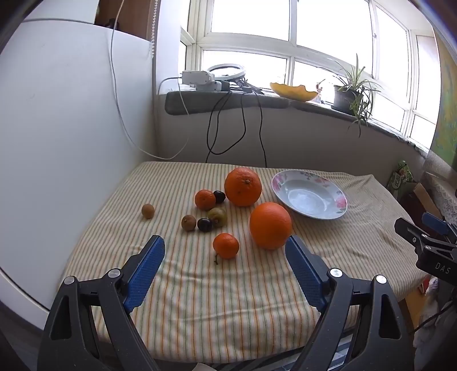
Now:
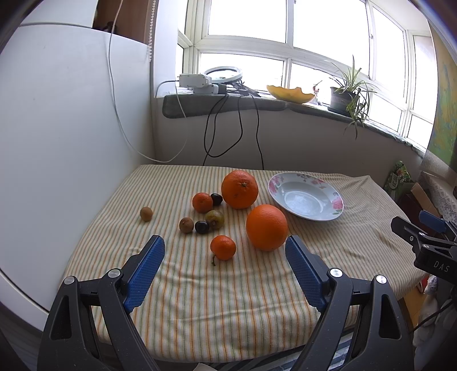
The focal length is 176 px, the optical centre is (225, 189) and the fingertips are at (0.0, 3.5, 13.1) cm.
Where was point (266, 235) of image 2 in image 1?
[270, 233]
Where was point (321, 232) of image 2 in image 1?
[324, 230]
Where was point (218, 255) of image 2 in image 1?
[221, 253]
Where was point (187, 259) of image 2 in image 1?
[189, 257]
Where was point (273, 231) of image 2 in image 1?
[276, 229]
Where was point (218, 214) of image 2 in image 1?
[221, 211]
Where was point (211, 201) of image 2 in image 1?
[214, 199]
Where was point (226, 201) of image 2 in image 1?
[229, 198]
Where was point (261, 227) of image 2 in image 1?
[264, 225]
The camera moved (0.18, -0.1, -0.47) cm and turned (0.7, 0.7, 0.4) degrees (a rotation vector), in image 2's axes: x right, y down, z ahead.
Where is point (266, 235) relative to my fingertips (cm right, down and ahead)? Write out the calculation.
Same point in image 1: (270, 233)
Lens distortion: small
With the camera's turn undone = (270, 233) rotated by (-0.7, -0.7, -0.4) degrees = (268, 235)
Disparity in x = 268 - 266 = 2 px, too small to triangulate
Depth by eye ≈ 23.5 cm
Right of the camera ≈ 5.8 cm
Down from the camera ≈ 6.4 cm
From the fingertips = (right, down, depth) - fingertips = (5.8, 6.4, 23.5) - (0.0, 3.5, 13.1) = (5.8, 2.9, 10.4) cm
Is that point where the fingertips would close? no
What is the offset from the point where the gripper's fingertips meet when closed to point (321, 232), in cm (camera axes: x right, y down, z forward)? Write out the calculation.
Same point in image 1: (324, 230)
Lens distortion: too large to triangulate
Depth by eye ≈ 29.4 cm
Right of the camera ≈ 18.4 cm
Down from the camera ≈ 8.1 cm
From the fingertips = (right, down, depth) - fingertips = (18.4, 8.1, 29.4) - (0.0, 3.5, 13.1) = (18.4, 4.6, 16.3) cm
Is that point where the fingertips would close? no
